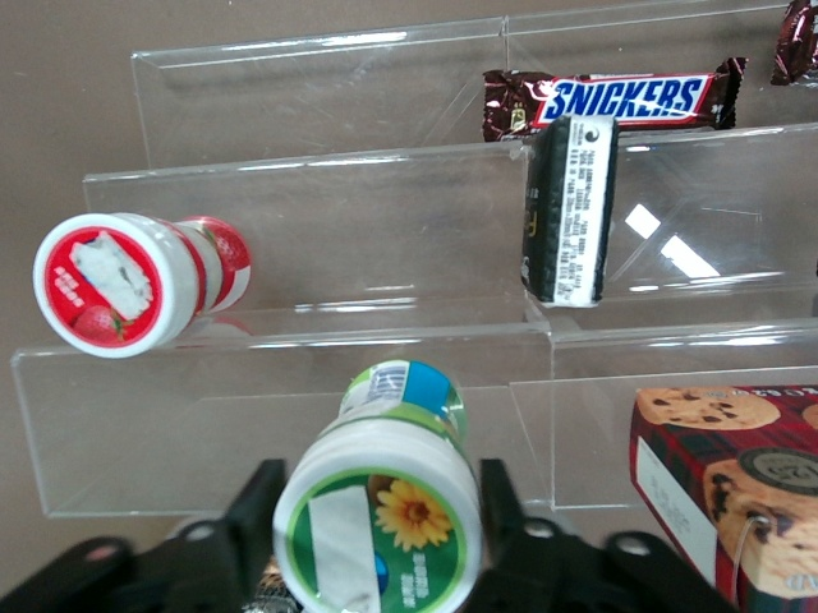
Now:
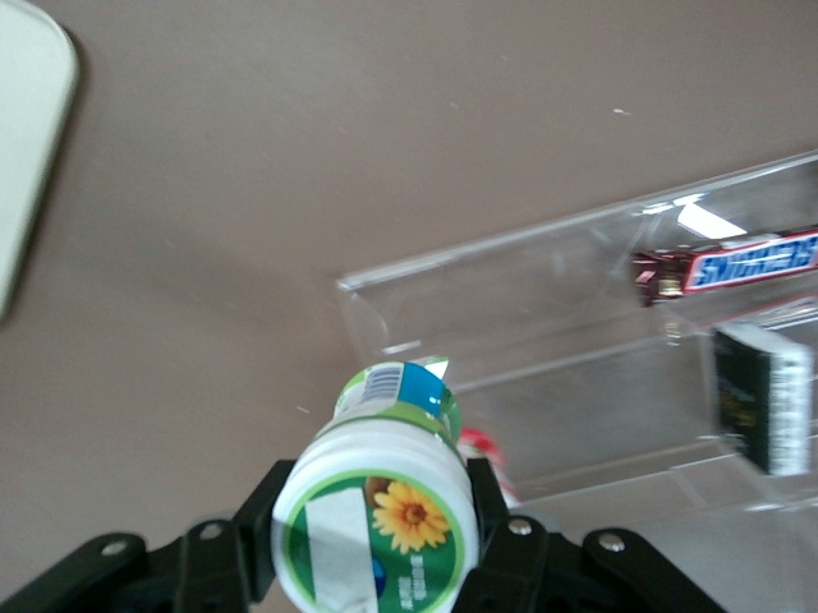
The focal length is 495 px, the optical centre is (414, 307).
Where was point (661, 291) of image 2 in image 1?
[512, 126]
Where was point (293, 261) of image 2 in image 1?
[93, 22]
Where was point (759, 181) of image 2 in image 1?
[660, 36]
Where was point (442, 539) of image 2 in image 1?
moved
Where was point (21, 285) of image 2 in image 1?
out of view
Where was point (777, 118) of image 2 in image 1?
out of view
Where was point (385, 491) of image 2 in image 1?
moved
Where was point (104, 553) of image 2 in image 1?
on the gripper
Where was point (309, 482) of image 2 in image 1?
moved
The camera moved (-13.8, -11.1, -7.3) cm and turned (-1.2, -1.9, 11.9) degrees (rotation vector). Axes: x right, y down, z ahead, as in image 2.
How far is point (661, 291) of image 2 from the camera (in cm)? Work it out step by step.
Same point in image 1: (512, 126)
Lens distortion: small
Corrected for the turn = (512, 126) rotated by (1.2, 1.9, -11.9) degrees = (489, 95)
Parallax in y = 95 - 291 = -196 px
Pixels from centre = 95 - 307 = -212 px
Depth = (focal length · move down - pixels from centre · move ahead) / parallax = (495 · (-11.1) - (-212) · (-7.3)) / (-196) = (-5494.5 - 1547.6) / (-196) = -7042.1 / (-196) = 35.9 cm
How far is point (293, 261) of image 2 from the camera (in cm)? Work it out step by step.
Same point in image 1: (93, 22)
Lens distortion: small
Corrected for the turn = (93, 22) rotated by (1.2, 1.9, -11.9) degrees = (61, 85)
Parallax in x = 61 - 293 = -232 px
Pixels from centre = 61 - 414 = -353 px
Depth = (focal length · move right - pixels from centre · move ahead) / parallax = (495 · (-13.8) - (-353) · (-7.3)) / (-232) = (-6831 - 2576.9) / (-232) = -9407.9 / (-232) = 40.6 cm
